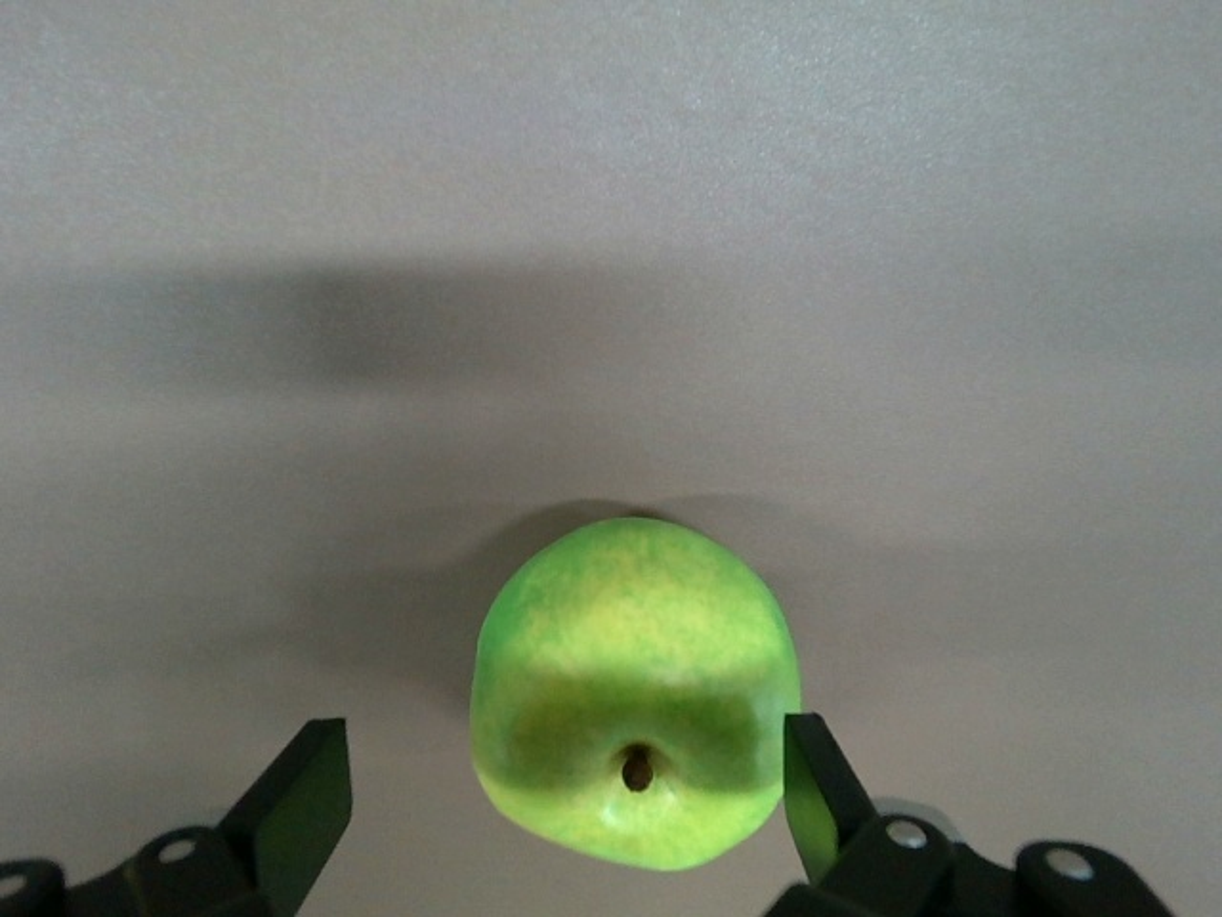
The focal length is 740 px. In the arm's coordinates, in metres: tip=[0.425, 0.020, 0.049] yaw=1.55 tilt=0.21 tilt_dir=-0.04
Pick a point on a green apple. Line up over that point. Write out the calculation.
Green apple: pixel (631, 660)
Spot straight below the gripper: (566, 730)
Gap right in the image ≈ 0.014 m
Gap up in the image ≈ 0.024 m
Image right, in the arm's axes = (cos(yaw), sin(yaw)) = (cos(1.55), sin(1.55)) = (0.021, 1.000)
Image up, in the arm's axes = (-sin(yaw), cos(yaw)) = (-1.000, 0.021)
Move = gap right × image right + gap up × image up = 0.014 × (0.021, 1.000) + 0.024 × (-1.000, 0.021) = (-0.024, 0.015) m
Goal = tip + move = (0.425, 0.020) + (-0.024, 0.015) = (0.401, 0.035) m
Distance to move = √((-0.024)² + 0.015²) = 0.028 m
Lined up already (within 0.02 m)? 0.028 ≥ 0.02, so no
